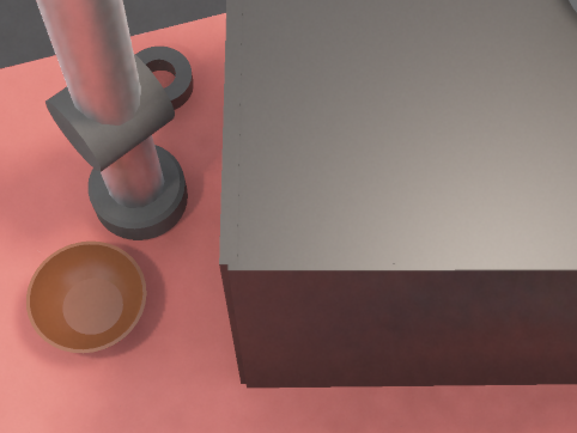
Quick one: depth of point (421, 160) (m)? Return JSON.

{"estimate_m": 0.541}

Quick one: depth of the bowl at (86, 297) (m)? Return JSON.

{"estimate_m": 0.807}

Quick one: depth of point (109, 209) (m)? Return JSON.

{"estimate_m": 0.806}

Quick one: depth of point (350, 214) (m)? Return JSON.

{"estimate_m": 0.527}

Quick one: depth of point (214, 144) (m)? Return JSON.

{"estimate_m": 0.871}

